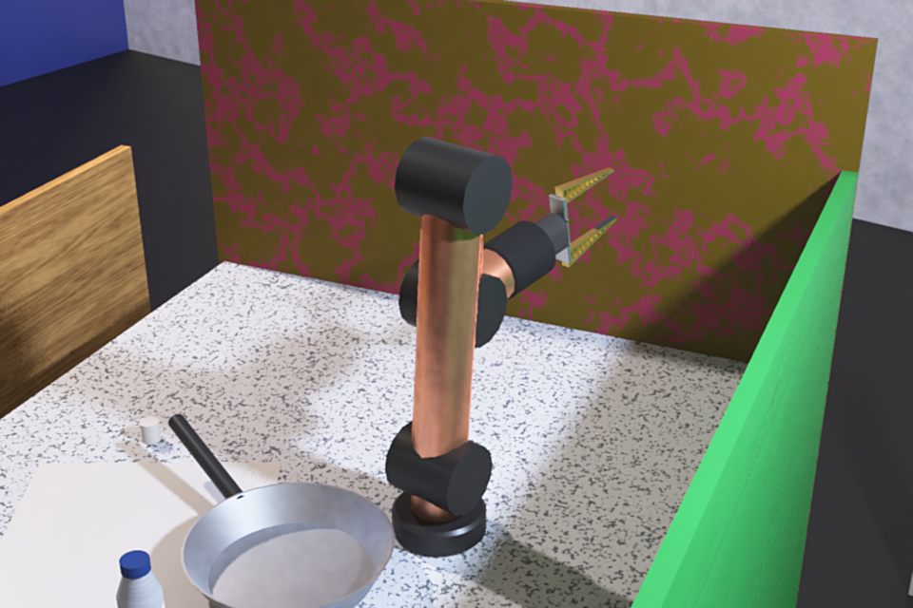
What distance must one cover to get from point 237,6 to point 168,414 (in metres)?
0.659

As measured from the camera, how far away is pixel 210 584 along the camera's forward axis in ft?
4.832

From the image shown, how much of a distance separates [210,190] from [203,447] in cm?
281.5

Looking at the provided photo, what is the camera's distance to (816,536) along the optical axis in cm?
263.9

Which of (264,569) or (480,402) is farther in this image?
(480,402)

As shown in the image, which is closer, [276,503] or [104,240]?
[276,503]

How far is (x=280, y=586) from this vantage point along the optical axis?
1469mm

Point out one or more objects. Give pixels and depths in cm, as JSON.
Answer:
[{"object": "cap", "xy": [149, 430], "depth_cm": 173.1}]

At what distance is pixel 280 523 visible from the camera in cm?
157.3

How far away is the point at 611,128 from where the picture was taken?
1.867 m

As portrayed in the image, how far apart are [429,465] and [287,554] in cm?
20.1

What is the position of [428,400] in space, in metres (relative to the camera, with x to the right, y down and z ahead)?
(-0.031, 0.108, 1.465)

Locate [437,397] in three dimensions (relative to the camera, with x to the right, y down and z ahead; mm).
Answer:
(-21, 104, 1458)

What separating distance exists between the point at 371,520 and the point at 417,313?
0.266 metres

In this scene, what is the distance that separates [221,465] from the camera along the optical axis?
5.245 ft

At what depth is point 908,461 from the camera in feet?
9.454

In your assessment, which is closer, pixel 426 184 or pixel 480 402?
pixel 426 184

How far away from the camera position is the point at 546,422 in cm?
178.8
